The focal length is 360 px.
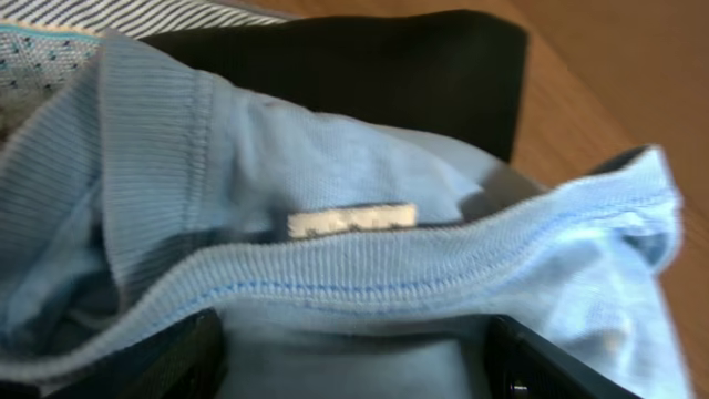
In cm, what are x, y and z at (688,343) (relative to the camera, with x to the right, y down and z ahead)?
(31.0, 13.3, 33.2)

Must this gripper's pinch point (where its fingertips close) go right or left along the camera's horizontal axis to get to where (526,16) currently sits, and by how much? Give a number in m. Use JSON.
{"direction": "right", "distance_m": 0.145}

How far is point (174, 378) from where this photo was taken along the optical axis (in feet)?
0.24

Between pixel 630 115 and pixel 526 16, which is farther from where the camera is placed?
pixel 630 115

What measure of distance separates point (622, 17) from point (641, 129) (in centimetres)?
10.9

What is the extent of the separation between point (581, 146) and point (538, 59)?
8.4 centimetres

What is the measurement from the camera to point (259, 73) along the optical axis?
0.539ft

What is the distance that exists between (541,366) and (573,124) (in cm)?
30.3

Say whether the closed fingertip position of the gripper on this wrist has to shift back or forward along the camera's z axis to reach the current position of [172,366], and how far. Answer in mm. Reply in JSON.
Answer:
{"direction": "back", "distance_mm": 24}

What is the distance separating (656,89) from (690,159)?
85mm

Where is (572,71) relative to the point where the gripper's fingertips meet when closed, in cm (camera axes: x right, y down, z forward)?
(19.5, -14.9, 22.5)

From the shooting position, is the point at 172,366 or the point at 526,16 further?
the point at 526,16

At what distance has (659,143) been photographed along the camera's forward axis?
331 mm

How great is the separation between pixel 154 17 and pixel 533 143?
270 mm

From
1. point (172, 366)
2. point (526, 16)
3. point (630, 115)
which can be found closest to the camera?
point (172, 366)

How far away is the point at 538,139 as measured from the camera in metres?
0.29

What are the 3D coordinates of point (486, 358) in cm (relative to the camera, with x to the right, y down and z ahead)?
(3.5, 4.2, 9.5)

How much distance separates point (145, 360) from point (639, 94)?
39.0 cm

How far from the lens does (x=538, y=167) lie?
286mm

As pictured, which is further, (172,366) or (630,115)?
(630,115)

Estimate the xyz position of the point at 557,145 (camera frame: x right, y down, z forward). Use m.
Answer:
(0.169, -0.046, 0.299)

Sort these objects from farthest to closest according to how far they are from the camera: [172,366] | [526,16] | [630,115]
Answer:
[630,115], [526,16], [172,366]

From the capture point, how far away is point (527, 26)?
0.999ft

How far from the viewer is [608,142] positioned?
328 millimetres

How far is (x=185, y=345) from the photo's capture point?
0.07 meters

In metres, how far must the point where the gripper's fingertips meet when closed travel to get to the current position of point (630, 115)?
0.36

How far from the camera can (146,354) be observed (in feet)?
0.22
